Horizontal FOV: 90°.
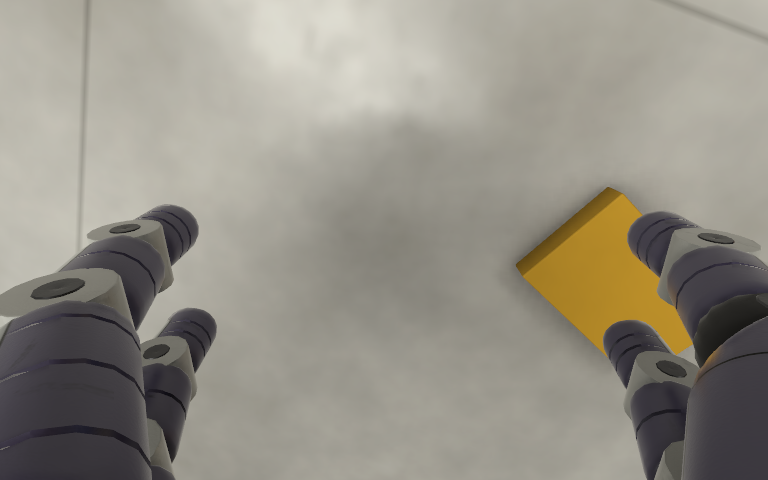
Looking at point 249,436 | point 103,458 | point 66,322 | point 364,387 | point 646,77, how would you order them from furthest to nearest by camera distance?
point 249,436 > point 364,387 > point 646,77 > point 66,322 > point 103,458

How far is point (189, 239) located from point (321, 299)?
274 millimetres

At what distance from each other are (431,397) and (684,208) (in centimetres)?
35.1

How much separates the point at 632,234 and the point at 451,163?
0.225 meters

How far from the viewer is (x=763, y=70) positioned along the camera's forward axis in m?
0.343

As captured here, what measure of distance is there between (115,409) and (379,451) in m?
0.530

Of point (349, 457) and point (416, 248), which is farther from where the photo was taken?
point (349, 457)

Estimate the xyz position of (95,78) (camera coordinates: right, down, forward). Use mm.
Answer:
(-280, -156, 376)

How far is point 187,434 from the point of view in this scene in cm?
53.9

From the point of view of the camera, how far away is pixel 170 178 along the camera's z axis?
40.8 cm

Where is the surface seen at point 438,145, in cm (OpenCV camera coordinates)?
(5.4, -9.3, 38.1)

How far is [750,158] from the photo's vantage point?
0.370 metres

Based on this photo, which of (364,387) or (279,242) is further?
(364,387)

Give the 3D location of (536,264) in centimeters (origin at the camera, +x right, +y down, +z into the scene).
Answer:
(15.3, 2.5, 38.9)

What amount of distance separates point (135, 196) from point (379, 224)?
10.40 inches

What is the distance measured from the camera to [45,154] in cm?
40.5

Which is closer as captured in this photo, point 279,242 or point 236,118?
point 236,118

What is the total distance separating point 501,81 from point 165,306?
1.467 feet

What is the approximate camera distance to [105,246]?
134 millimetres

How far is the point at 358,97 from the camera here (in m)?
0.369

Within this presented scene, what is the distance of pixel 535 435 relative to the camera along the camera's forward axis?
507mm

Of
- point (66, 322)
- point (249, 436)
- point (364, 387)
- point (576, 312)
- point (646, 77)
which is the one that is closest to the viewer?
point (66, 322)

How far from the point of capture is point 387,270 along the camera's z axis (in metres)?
0.433
